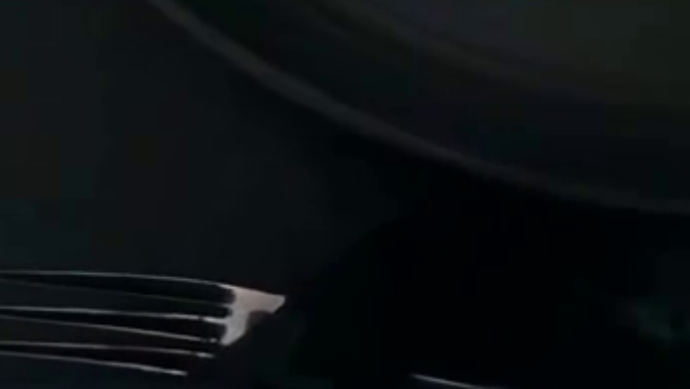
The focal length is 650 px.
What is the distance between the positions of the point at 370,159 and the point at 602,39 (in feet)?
0.147

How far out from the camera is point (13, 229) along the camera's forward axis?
118 millimetres

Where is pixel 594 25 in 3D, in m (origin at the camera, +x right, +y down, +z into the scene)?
(0.043, -0.029, 0.106)

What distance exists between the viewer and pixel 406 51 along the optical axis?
11.0 centimetres

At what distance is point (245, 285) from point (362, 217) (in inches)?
0.88

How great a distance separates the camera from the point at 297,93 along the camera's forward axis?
105 mm

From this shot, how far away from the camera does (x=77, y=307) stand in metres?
0.116

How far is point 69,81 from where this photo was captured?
0.119 meters

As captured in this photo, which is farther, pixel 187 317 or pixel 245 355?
pixel 187 317

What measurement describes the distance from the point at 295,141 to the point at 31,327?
2.14 inches

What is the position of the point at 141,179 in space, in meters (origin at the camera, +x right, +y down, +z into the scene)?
(-0.034, -0.003, 0.116)

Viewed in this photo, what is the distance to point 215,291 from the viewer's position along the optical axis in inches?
4.44

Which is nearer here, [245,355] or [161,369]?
[245,355]

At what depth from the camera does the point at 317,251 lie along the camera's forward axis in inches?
4.35

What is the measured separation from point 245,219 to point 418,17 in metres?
0.045

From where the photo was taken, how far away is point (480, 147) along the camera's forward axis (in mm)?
102

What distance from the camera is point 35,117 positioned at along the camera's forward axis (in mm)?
119

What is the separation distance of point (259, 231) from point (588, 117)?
2.31 inches

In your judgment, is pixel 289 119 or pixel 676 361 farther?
pixel 289 119

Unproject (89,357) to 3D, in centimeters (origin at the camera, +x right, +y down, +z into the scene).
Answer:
(-4.2, 2.7, 11.5)
